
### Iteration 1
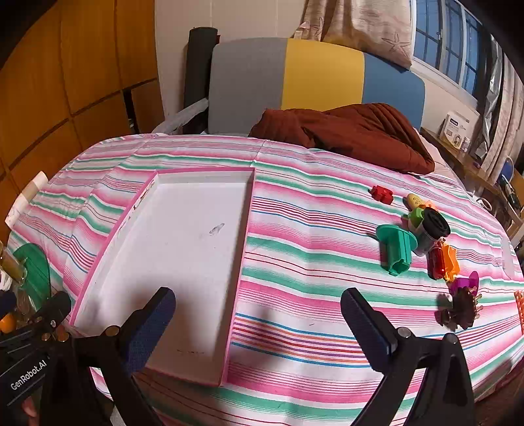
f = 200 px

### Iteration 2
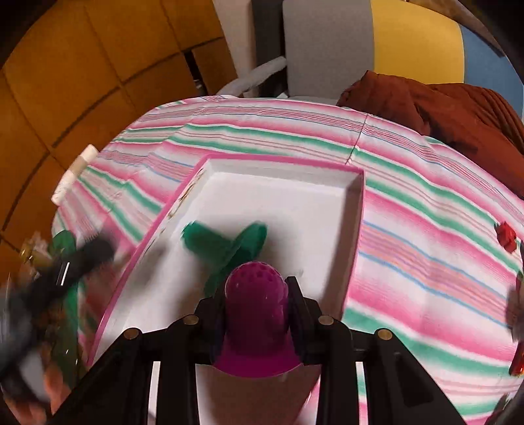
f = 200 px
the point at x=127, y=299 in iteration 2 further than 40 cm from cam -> nope

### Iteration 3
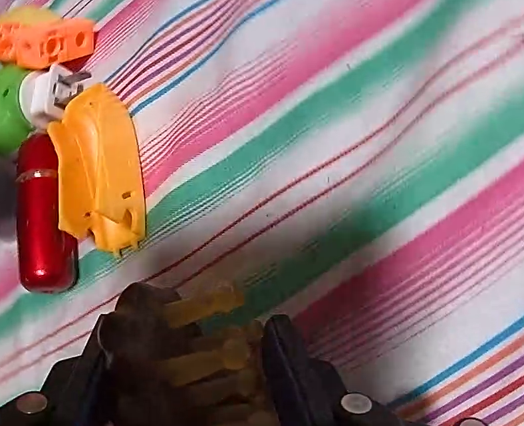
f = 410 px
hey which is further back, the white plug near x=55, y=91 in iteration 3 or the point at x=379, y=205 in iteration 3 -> The white plug near x=55, y=91 in iteration 3, by depth.

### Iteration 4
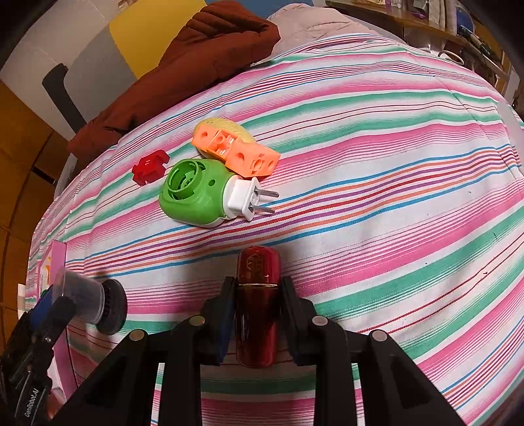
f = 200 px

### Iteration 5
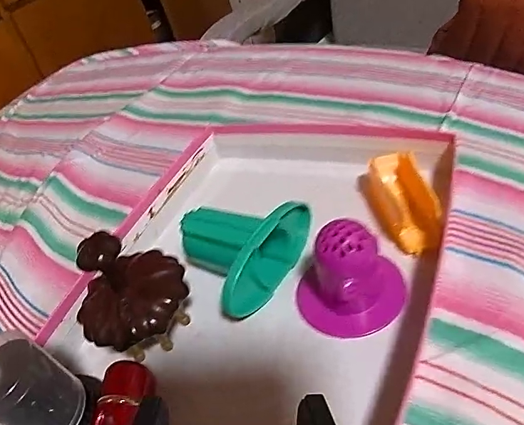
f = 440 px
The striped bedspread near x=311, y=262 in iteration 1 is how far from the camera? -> Somewhere near 24.0 cm.
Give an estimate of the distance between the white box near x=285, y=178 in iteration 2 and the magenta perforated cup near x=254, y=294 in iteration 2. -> I'd say 15.6 cm.

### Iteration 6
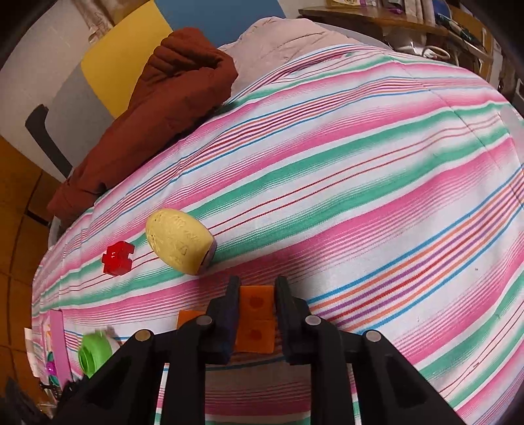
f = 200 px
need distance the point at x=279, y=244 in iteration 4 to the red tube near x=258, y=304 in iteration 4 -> Roughly 4.7 cm in a straight line.
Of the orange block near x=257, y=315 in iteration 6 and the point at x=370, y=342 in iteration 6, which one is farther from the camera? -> The orange block near x=257, y=315 in iteration 6, by depth.
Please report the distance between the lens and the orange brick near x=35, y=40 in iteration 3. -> About 16.0 cm.
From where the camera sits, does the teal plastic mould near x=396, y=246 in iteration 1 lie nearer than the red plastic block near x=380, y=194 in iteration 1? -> yep
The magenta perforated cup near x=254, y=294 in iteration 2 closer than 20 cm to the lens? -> yep
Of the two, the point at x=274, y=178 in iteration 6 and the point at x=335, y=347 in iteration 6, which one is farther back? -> The more distant is the point at x=274, y=178 in iteration 6.
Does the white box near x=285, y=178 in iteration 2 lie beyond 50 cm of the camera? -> nope
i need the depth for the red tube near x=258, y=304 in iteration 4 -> About 10.3 cm.
